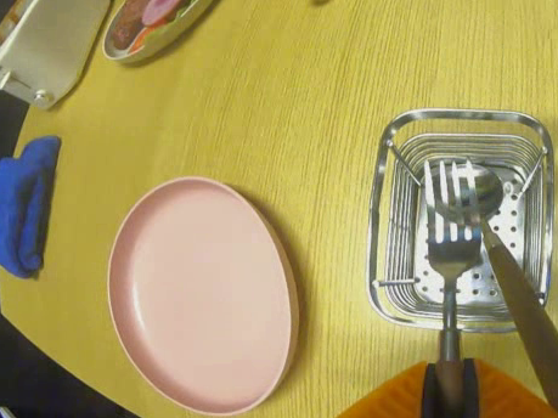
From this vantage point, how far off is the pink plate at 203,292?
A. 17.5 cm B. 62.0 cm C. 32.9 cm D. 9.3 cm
C. 32.9 cm
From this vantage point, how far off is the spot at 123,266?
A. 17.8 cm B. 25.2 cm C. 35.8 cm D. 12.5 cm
C. 35.8 cm
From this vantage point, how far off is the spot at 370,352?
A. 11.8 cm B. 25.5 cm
B. 25.5 cm
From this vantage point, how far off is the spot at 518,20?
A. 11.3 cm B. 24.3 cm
B. 24.3 cm
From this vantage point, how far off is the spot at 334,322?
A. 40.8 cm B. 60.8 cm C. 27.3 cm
C. 27.3 cm
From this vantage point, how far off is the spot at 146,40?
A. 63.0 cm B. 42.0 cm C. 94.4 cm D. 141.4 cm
B. 42.0 cm
